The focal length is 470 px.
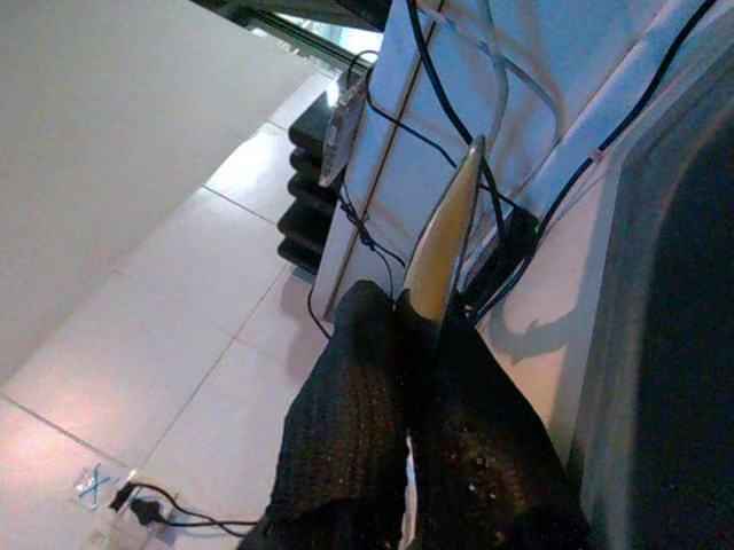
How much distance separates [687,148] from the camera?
282mm

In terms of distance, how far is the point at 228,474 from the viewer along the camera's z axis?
80.8 centimetres

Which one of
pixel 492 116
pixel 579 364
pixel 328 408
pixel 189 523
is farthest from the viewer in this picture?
pixel 189 523

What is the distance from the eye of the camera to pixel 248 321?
0.93 m

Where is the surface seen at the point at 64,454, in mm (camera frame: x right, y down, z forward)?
(-523, 326, 810)

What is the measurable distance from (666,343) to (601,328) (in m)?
0.04

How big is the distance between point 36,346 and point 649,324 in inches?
39.72

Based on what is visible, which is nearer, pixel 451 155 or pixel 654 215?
pixel 654 215

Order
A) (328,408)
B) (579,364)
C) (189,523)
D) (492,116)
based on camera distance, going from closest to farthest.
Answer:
(328,408) < (579,364) < (492,116) < (189,523)

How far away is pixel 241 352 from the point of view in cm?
90.5

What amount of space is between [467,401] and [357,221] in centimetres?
56.0

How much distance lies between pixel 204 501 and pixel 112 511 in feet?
0.50

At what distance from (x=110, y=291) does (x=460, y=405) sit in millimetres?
1016

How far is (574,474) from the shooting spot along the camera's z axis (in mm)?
217

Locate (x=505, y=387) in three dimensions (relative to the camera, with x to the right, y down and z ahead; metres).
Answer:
(0.021, 0.017, 0.066)

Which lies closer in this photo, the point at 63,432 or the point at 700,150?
the point at 700,150

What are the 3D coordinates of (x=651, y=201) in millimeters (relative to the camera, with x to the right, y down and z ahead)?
(185, -43, 291)

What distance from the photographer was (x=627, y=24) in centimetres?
35.0

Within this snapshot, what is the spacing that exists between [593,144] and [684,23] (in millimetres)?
108

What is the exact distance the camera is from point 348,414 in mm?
60

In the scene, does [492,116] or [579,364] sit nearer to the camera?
[579,364]

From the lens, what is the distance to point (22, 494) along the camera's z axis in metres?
0.78

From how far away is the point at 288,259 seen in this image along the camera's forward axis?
898 millimetres
